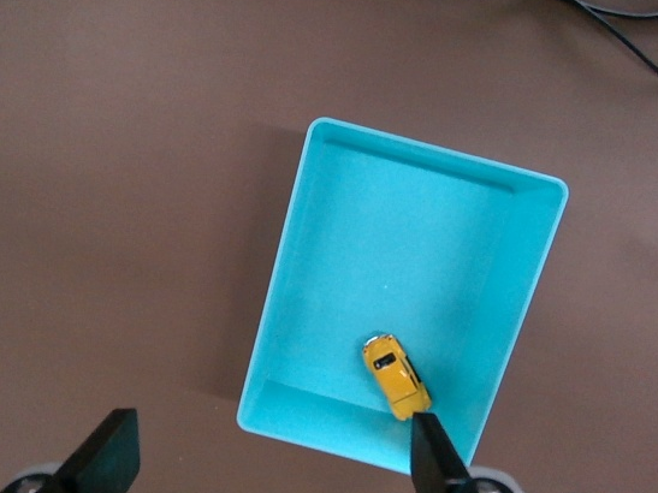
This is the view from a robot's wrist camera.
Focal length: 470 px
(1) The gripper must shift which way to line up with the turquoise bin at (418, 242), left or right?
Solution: right
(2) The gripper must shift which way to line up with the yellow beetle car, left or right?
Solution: right
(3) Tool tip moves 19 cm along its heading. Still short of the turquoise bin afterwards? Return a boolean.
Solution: true
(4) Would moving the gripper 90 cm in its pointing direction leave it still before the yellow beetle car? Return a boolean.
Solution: false
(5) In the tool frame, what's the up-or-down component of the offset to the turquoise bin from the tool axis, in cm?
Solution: up by 2.9 cm
